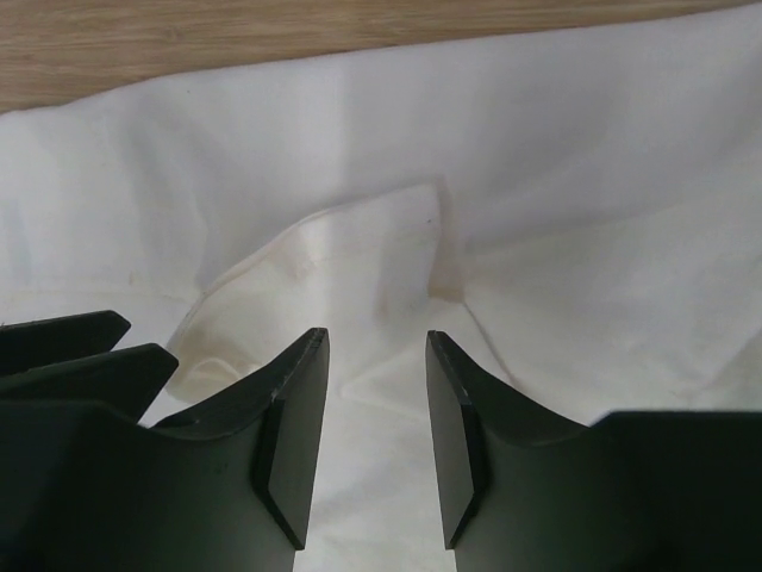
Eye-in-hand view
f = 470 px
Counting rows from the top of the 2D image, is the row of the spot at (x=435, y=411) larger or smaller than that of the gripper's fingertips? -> larger
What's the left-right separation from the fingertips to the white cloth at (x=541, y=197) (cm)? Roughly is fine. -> 6 right
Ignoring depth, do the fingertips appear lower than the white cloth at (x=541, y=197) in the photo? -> yes
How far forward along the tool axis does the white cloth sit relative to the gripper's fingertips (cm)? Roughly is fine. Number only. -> 5
